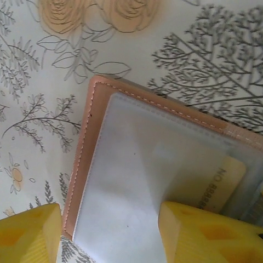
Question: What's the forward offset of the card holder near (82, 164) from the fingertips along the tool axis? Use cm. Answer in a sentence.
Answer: Along where the gripper points, the separation between its tips and the card holder near (82, 164) is 3.0 centimetres.

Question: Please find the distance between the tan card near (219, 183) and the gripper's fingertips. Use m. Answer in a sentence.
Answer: From the fingertips, the distance to the tan card near (219, 183) comes to 0.045 metres.

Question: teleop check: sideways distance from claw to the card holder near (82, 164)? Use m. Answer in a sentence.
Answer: Seen from the wrist camera, the card holder near (82, 164) is offset from the fingertips by 0.015 metres left.

